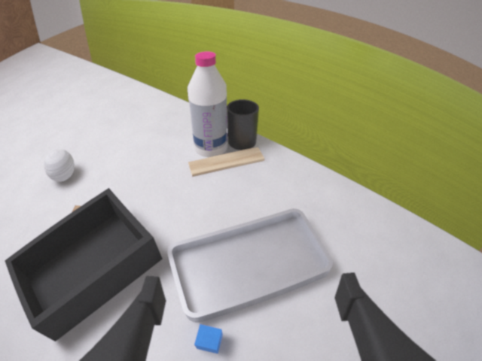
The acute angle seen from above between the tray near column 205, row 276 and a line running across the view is 20 degrees.
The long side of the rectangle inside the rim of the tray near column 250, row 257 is 7.0 in.
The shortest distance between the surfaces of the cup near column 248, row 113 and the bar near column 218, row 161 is 0.2 in.
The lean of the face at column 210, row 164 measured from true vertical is 90 degrees.
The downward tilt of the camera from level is 46 degrees.
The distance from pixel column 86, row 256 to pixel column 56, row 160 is 7.1 in.
